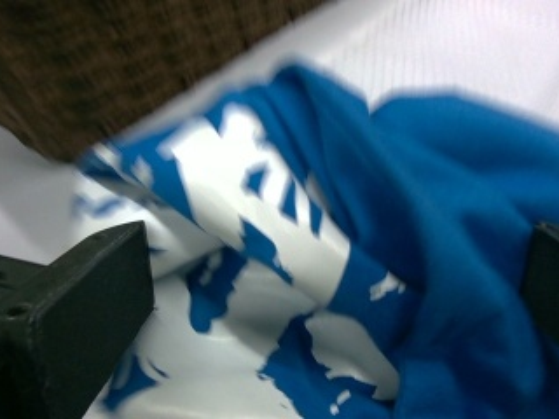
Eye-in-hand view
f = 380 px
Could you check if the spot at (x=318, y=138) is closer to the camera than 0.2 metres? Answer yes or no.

Yes

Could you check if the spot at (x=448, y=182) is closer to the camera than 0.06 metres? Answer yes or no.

No

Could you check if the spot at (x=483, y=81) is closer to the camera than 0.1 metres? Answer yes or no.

No

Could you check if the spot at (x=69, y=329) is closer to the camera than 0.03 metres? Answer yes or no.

No

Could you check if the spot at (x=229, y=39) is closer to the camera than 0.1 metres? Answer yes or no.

No

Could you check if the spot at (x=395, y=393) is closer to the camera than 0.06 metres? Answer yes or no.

No

